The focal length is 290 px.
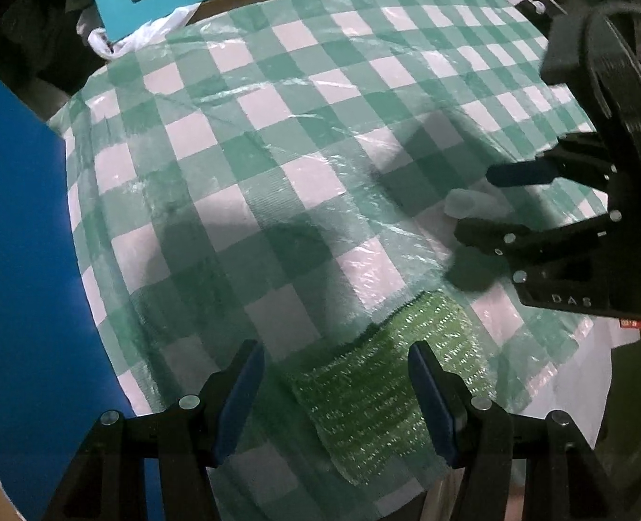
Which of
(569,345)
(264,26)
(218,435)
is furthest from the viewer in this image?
(264,26)

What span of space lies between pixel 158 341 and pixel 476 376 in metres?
0.182

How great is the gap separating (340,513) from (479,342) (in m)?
0.137

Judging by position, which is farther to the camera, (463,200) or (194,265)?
(463,200)

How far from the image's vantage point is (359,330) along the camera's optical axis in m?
0.160

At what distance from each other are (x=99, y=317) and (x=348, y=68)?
257mm

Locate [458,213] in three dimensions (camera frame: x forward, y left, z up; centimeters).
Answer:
(18.3, -9.4, 3.3)

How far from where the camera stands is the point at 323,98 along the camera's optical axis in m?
0.193

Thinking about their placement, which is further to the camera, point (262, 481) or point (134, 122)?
point (134, 122)

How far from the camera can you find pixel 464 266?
0.175 meters

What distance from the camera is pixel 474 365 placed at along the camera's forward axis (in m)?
0.146

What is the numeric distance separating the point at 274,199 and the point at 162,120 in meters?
0.106

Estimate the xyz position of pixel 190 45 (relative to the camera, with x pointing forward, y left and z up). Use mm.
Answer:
(177, 112, 182)

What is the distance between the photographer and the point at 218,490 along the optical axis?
0.121 metres

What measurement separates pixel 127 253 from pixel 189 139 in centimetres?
8.4

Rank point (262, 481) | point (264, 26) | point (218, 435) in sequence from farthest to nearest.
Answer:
point (264, 26) > point (262, 481) > point (218, 435)

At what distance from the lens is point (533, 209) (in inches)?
7.58

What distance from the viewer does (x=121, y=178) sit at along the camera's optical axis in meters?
0.149

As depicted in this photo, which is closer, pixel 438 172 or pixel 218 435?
pixel 218 435

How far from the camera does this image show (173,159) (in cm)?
16.3

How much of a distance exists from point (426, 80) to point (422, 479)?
0.305m

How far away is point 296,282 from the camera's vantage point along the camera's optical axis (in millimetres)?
161

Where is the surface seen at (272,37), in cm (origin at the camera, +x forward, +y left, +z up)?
(19.2, 4.3, 19.1)
